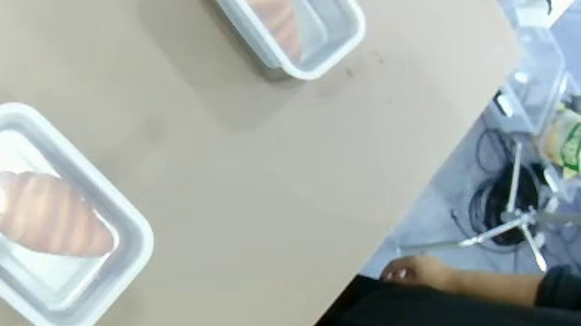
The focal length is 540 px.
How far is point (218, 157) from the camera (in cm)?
56.8
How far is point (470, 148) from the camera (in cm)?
191.8
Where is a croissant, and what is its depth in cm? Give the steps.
Pixel: (36, 210)
Endpoints: (39, 251), (65, 181)
Apparent span = √((65 - 39)² + (251 - 181)²) = 75 px
Actual span ≈ 6.6 cm
Distance from the camera = focal length · actual span / apparent span = 540 · 6.6 / 75 = 47.5 cm
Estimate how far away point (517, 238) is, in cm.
199.1
